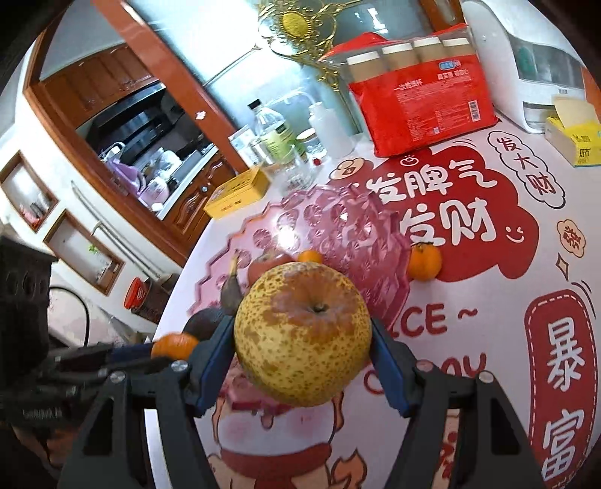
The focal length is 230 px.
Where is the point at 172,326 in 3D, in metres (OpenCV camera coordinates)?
(-0.269, 0.141, 0.412)

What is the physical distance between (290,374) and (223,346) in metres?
0.03

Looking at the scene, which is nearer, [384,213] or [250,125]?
[384,213]

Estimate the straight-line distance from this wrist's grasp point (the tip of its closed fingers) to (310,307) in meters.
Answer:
0.04

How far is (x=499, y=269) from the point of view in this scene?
172mm

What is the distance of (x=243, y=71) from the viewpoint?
434mm

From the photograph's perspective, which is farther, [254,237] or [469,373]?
[254,237]

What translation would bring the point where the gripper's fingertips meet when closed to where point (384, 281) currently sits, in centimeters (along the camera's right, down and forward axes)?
(7.1, -1.7, 6.0)

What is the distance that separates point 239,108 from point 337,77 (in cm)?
28.0

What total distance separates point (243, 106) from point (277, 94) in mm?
104

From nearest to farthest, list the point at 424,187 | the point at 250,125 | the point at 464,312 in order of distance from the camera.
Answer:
the point at 464,312 < the point at 424,187 < the point at 250,125

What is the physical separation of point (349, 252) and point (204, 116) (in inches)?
23.01

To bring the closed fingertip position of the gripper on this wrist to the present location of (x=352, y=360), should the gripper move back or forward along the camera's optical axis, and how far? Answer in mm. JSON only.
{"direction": "back", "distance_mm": 44}

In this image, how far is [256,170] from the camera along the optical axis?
1.760 ft

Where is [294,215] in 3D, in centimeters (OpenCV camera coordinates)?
(-0.9, -6.1, 32.1)

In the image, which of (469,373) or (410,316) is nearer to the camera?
(469,373)

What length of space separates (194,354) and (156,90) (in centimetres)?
233.6

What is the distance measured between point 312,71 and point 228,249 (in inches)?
18.56

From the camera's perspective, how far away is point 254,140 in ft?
1.68

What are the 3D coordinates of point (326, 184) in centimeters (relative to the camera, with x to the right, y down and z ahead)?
(4.8, -14.4, 42.4)

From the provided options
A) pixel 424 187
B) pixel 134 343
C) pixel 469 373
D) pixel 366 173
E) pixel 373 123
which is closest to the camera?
pixel 469 373

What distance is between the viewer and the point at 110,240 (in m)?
1.05

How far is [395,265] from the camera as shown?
173 mm

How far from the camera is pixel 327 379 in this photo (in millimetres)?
81

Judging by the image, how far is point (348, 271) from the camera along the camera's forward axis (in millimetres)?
269

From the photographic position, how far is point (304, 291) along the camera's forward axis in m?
0.10

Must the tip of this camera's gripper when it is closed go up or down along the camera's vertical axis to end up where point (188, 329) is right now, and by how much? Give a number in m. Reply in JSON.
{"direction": "down", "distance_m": 0.032}
